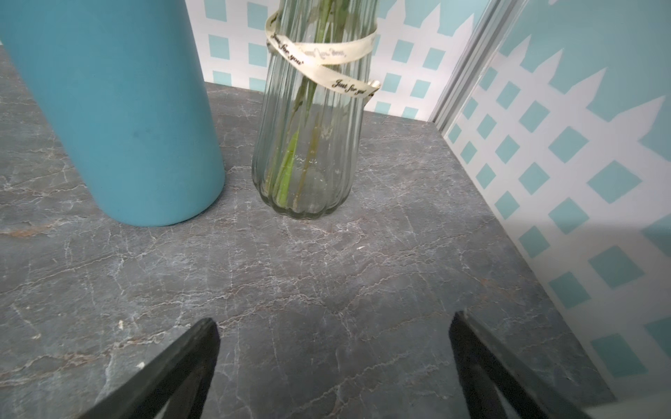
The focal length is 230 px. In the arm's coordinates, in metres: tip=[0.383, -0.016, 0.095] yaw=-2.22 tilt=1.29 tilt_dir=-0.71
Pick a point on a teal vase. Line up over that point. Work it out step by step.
Teal vase: pixel (120, 120)
Going straight down, the gripper lands at: (305, 386)
Gap right in the picture ~ -0.134 m
Gap up in the picture ~ 0.100 m
Picture right, in the arm's axes = (cos(yaw), sin(yaw)) = (cos(-2.22), sin(-2.22)) = (-0.605, -0.797)
Picture up, in the arm's axes = (-sin(yaw), cos(yaw)) = (0.797, -0.605)
Move = gap right * picture right + gap up * picture up = -0.134 * (-0.605, -0.797) + 0.100 * (0.797, -0.605) = (0.161, 0.046) m
New position = tip + move = (0.383, -0.016) + (0.161, 0.046) = (0.544, 0.030) m
Distance to move = sqrt(0.161**2 + 0.046**2) = 0.167 m
Lined up to begin with (within 0.02 m)? 0.167 >= 0.02, so no
